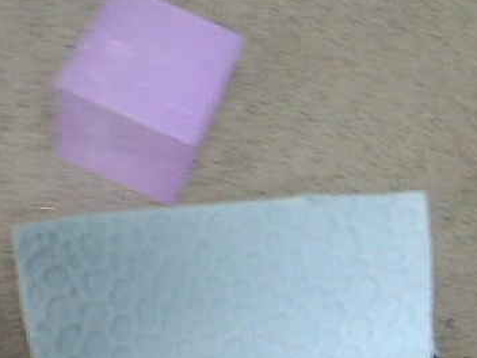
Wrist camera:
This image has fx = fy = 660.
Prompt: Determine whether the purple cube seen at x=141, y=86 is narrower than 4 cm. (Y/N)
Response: N

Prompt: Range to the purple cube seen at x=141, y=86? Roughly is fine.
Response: around 0.27 m

